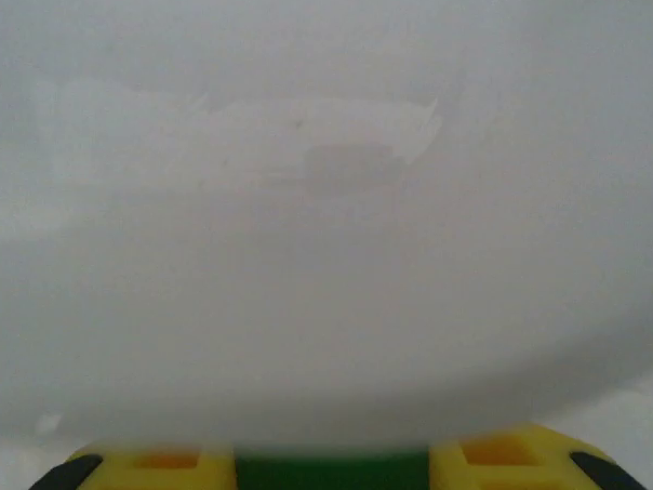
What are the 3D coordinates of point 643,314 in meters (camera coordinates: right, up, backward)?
(0.073, -0.016, -0.096)

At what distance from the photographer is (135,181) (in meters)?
0.09

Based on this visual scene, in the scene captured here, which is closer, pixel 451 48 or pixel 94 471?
pixel 94 471

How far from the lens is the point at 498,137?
9.3 centimetres

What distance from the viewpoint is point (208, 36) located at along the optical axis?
8.9cm

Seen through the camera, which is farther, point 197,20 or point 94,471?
point 197,20

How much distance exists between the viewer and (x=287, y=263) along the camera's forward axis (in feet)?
0.32

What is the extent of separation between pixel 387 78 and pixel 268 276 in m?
0.05

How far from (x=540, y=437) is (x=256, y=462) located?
0.04m

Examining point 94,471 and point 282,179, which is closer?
point 94,471

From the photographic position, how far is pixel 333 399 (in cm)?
10.0

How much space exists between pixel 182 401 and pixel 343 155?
69 mm

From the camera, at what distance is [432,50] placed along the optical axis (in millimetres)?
89

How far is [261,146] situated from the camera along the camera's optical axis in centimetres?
9.2

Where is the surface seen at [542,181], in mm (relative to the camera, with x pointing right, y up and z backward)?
(48, 14, -94)

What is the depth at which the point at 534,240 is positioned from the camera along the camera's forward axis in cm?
9.4

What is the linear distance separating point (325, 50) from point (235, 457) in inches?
3.09
